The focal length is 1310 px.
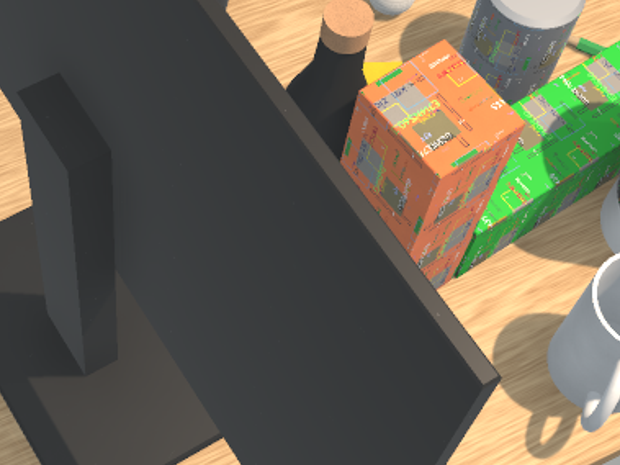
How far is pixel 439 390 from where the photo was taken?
1.452 ft

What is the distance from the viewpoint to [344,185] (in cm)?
44.2

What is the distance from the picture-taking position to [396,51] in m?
1.06

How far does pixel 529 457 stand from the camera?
2.975 feet

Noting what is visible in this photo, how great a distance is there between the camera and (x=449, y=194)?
0.79 metres

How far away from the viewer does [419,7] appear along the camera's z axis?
3.553 feet

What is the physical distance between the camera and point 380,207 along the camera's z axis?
0.84 m

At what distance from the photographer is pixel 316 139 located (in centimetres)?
44.9
